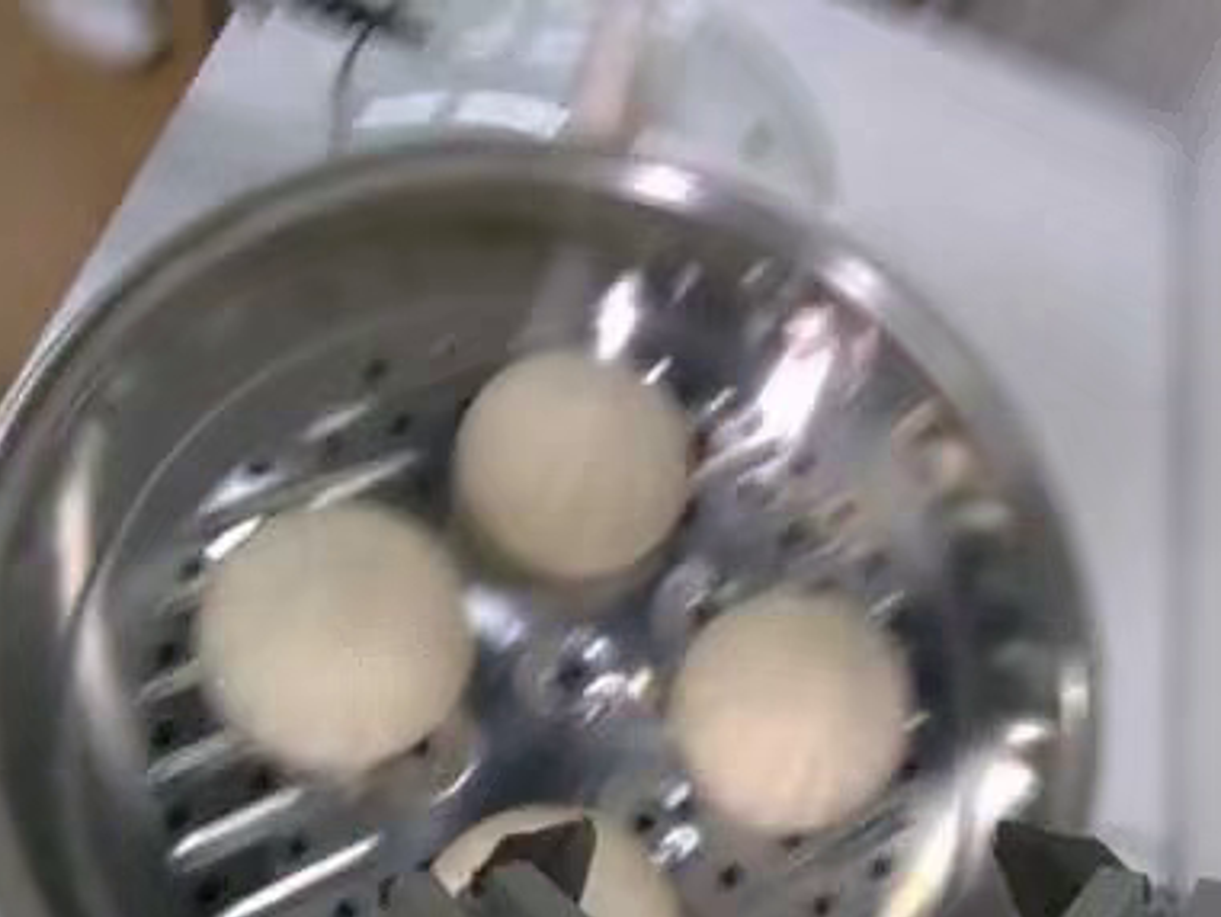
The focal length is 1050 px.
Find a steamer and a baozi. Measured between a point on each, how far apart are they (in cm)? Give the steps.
Steamer: pixel (33, 610), depth ≈ 26.7 cm
Baozi: pixel (793, 710), depth ≈ 30.5 cm
Gap across the image ≈ 19.8 cm
Depth gap = 30.5 − 26.7 = 3.8 cm
Total distance = √(gap across the image² + depth gap²) = √(19.8² + 3.8²) = 20.2 cm
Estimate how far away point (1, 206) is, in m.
1.258
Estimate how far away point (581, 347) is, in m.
0.389
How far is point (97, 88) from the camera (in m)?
1.348
